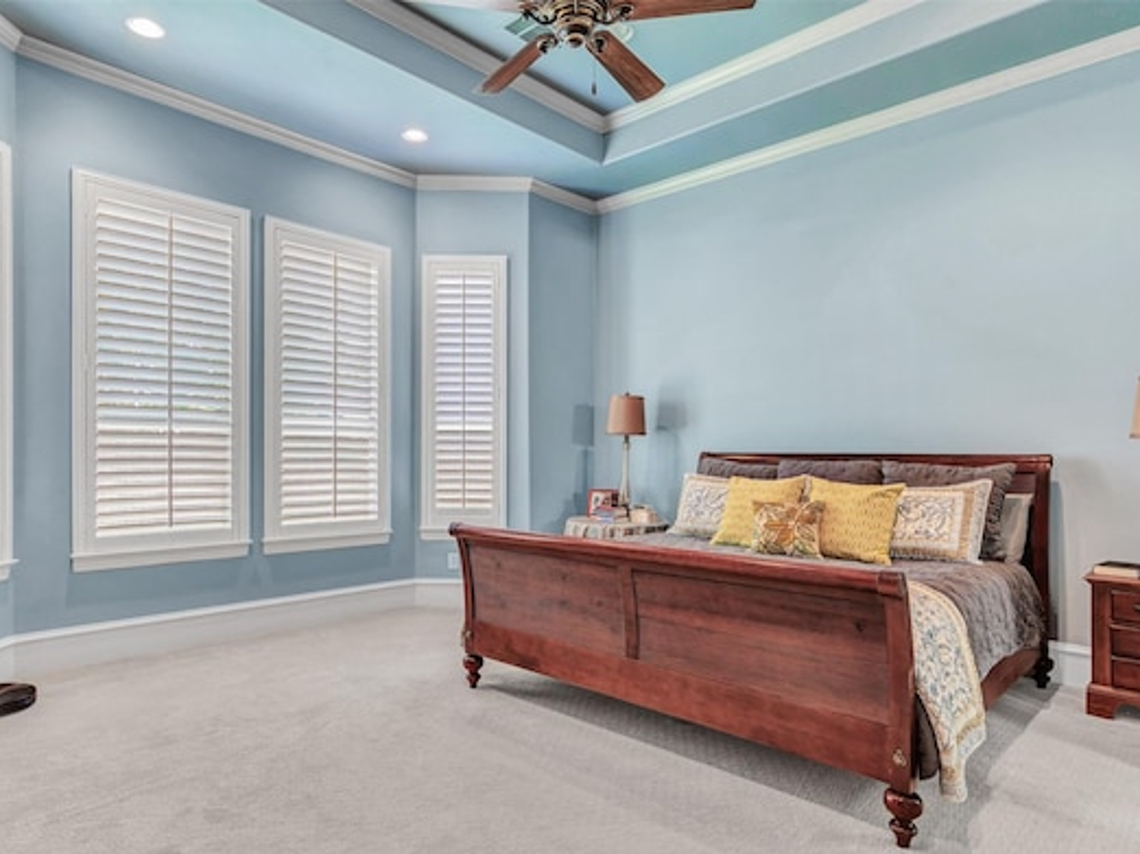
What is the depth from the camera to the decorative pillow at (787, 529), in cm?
346.3
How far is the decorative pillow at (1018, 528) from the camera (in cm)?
354.7
